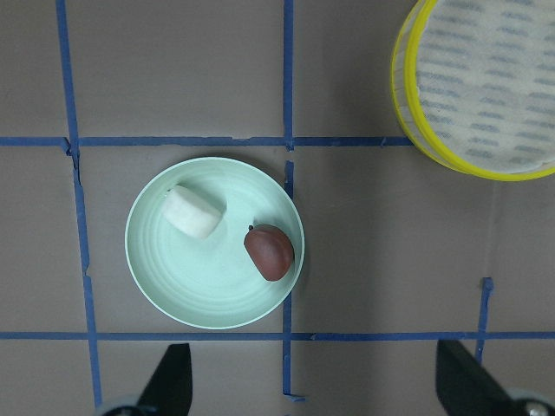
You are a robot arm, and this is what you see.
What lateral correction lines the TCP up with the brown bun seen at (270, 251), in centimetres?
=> Something like 2.5 centimetres left.
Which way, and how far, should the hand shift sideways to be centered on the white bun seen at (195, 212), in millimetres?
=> 105 millimetres left to line up with the white bun seen at (195, 212).
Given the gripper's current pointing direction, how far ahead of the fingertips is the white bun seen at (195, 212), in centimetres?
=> 27.4 centimetres.
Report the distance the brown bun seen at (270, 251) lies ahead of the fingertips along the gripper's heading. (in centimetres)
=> I'd say 27.3 centimetres.
